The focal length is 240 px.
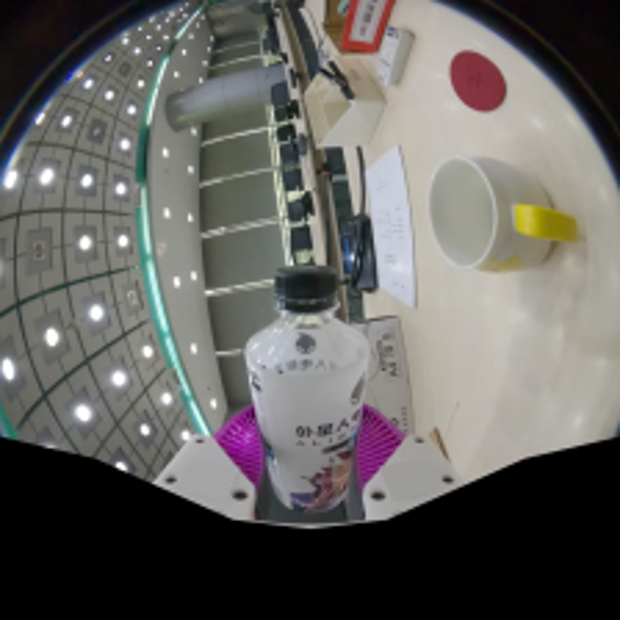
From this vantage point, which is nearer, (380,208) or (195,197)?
(380,208)

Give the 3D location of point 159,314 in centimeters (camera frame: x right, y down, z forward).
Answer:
(-235.1, 8.4, 320.0)

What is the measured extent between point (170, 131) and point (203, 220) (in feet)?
7.894

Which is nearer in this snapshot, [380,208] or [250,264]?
[380,208]

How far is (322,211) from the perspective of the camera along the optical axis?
5.462 feet

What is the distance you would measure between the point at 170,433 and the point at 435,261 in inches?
142.74

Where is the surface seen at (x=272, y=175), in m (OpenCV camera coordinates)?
(-0.918, -3.137, 5.049)

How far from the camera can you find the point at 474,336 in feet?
0.796

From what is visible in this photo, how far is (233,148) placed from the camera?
192.18 inches

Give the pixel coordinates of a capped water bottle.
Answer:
[308, 388]

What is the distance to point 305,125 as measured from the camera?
148.7 cm

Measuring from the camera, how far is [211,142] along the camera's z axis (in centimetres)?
480.7

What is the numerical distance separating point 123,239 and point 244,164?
3.873 meters

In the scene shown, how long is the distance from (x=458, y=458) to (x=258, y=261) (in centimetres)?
525.6

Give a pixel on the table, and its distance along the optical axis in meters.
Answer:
(416,139), 0.266 meters

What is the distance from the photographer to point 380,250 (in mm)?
538

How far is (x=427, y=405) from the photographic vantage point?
383 mm

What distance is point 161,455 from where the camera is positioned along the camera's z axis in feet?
7.258

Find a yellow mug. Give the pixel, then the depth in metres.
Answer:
[488,217], 0.159 metres

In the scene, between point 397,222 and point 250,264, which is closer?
point 397,222
